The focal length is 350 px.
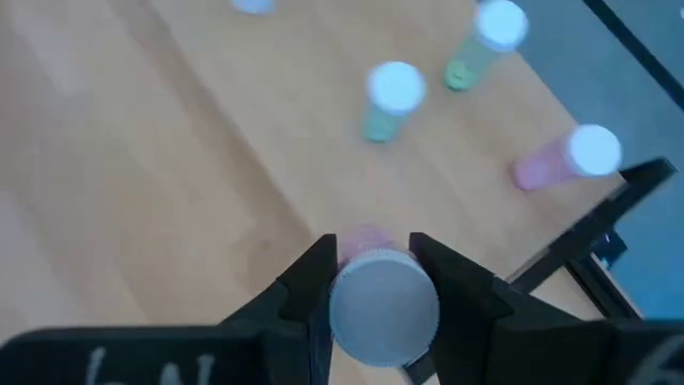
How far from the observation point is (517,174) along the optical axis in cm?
22.4

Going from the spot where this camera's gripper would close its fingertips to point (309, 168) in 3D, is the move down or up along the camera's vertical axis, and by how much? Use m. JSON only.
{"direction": "up", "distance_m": 0.032}

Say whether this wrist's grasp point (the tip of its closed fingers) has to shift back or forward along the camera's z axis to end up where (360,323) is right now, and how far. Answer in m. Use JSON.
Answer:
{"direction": "back", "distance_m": 0.034}

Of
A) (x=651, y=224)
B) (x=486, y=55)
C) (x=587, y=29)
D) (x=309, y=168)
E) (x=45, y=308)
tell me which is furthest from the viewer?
(x=587, y=29)

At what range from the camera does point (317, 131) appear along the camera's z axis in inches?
9.04

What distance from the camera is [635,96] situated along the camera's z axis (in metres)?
1.159

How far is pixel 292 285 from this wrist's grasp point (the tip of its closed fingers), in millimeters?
44

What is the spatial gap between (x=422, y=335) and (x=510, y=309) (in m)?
0.021

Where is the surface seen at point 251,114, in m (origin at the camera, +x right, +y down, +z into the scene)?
(-0.060, -0.049, 0.229)

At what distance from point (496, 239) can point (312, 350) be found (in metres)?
0.193

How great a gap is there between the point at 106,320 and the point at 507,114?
40.4 cm

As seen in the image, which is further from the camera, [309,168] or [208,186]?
[208,186]

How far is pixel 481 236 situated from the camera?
0.734ft

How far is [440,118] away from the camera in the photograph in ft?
0.772

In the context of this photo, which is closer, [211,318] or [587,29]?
[211,318]

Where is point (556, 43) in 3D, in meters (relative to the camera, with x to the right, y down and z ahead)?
(0.734, -0.501, 1.180)

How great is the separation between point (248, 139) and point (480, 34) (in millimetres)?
150

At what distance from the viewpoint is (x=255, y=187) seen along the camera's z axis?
36.8 cm

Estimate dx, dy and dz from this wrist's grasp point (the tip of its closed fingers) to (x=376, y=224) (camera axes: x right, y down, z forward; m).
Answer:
(0.011, 0.004, 0.112)

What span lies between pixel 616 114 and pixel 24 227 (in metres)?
1.492

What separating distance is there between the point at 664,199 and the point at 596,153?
46.65 inches

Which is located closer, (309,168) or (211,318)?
(309,168)

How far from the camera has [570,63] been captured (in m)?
1.171

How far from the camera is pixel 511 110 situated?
0.238 m

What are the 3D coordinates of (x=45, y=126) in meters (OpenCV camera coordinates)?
(-0.318, -0.067, 0.367)

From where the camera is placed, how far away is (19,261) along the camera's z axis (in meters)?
0.344

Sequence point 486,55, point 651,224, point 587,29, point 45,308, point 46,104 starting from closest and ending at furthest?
point 486,55 < point 45,308 < point 46,104 < point 651,224 < point 587,29
